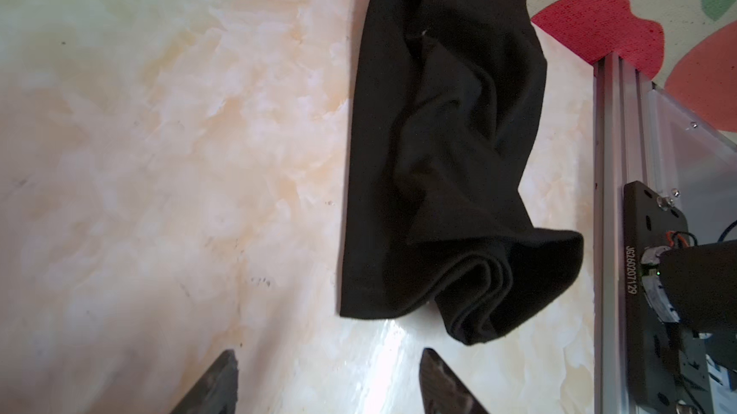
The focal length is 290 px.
Relative to the gripper's current aim, how far over and up or down is the black skirt at (448, 148) in millimetres? -> The move is 84 millimeters right and 27 millimeters up.
Advance the TCP 64 millimeters along its approach direction: would it remain short of the black skirt at (448, 148)? Answer yes or no. -> yes
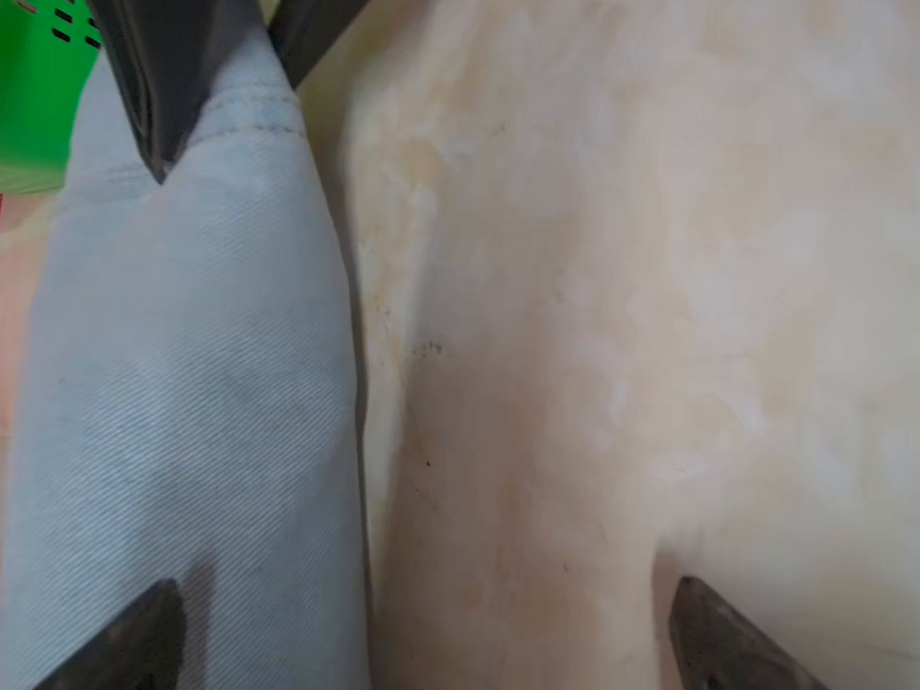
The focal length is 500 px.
Relative to the gripper's current aim, how far over and up or down is the denim at (188, 361) in millimetres? -> The move is 54 millimeters left and 31 millimeters up.
Advance the TCP 60 millimeters along its approach direction: would it remain short of the denim at (188, 361)? Answer yes or no. -> no
